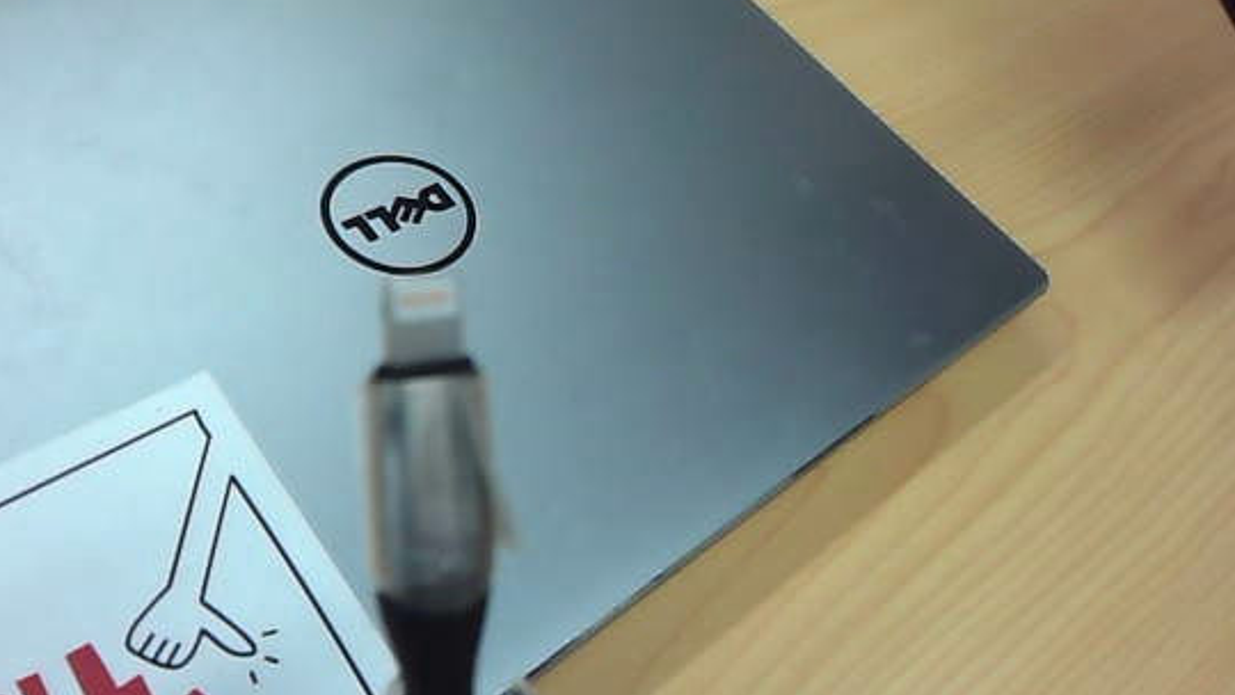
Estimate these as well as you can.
<question>If the photo were rotated 180 degrees, which side of the Dell logo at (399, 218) would the silver laptop be on, left or right? Answer in JSON.</question>
<answer>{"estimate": "right"}</answer>
<question>Numbering them 1 and 2 from the right in this photo, which gets number 1, the Dell logo or the silver laptop? Answer in JSON.</question>
<answer>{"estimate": "the Dell logo"}</answer>
